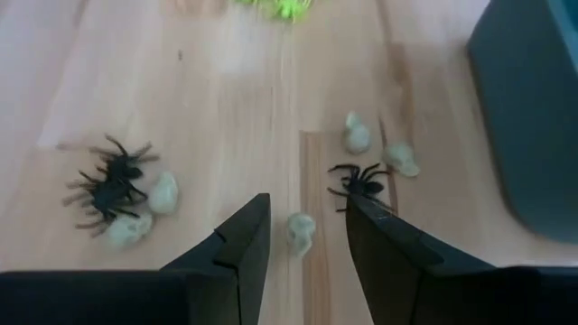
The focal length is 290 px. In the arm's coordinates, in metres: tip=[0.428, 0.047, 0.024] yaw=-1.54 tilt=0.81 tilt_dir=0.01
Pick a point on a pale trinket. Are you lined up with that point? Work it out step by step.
Pale trinket: at (300, 234)
Going straight down, the gripper lands at: (309, 226)
Gap right in the image ≈ -0.004 m
Gap up in the image ≈ -0.004 m
Image right, in the arm's axes = (cos(yaw), sin(yaw)) = (cos(-1.54), sin(-1.54)) = (0.031, -1.000)
Image up, in the arm's axes = (-sin(yaw), cos(yaw)) = (1.000, 0.031)
Move = gap right × image right + gap up × image up = -0.004 × (0.031, -1.000) + (-0.004) × (1.000, 0.031) = (-0.004, 0.004) m
Goal = tip + move = (0.428, 0.047) + (-0.004, 0.004) = (0.424, 0.051) m
Distance to move = √((-0.004)² + 0.004²) = 0.006 m
Lined up (within 0.02 m)? 0.006 < 0.02, so yes
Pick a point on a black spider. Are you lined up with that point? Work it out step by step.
Black spider: at (361, 183)
Going straight down, the gripper lands at: (309, 226)
Gap right in the image ≈ 0.026 m
Gap up in the image ≈ 0.020 m
Image right, in the arm's axes = (cos(yaw), sin(yaw)) = (cos(-1.54), sin(-1.54)) = (0.031, -1.000)
Image up, in the arm's axes = (-sin(yaw), cos(yaw)) = (1.000, 0.031)
Move = gap right × image right + gap up × image up = 0.026 × (0.031, -1.000) + 0.020 × (1.000, 0.031) = (0.021, -0.025) m
Goal = tip + move = (0.428, 0.047) + (0.021, -0.025) = (0.449, 0.022) m
Distance to move = √(0.021² + (-0.025)²) = 0.033 m
Lined up (within 0.02 m)? 0.033 ≥ 0.02, so no
